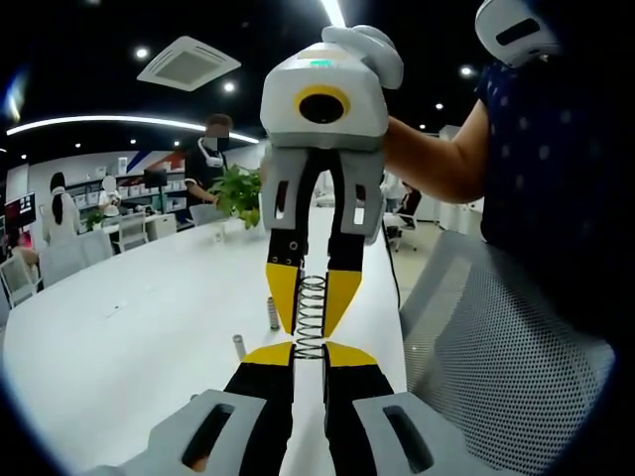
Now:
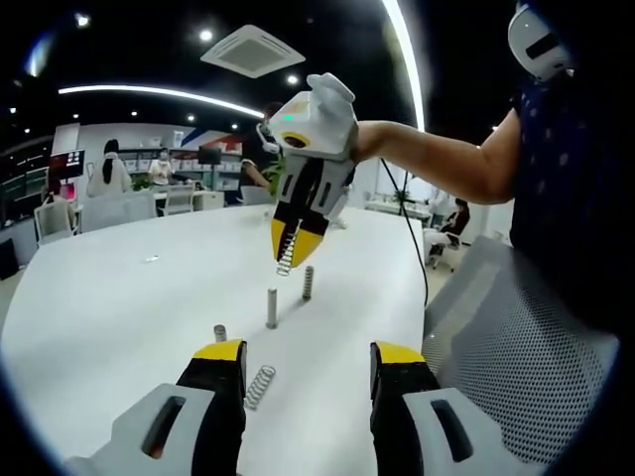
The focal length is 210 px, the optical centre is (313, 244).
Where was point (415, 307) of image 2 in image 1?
[390, 313]
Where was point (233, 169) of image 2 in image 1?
[180, 187]
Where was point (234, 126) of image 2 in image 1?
[176, 143]
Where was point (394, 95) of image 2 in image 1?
hidden
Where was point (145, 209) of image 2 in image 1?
[101, 248]
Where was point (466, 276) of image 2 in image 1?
[439, 271]
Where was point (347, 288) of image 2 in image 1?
hidden
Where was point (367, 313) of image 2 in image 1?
[342, 330]
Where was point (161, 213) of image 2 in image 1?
[117, 249]
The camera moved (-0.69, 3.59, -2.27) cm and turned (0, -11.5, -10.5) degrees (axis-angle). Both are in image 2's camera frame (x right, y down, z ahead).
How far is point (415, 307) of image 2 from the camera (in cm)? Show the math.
Same point in image 1: (390, 313)
Lens distortion: too large to triangulate
Depth by eye ≈ 34.0 cm
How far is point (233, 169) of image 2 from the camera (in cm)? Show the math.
Same point in image 1: (180, 187)
Lens distortion: too large to triangulate
Depth by eye ≈ 463.3 cm
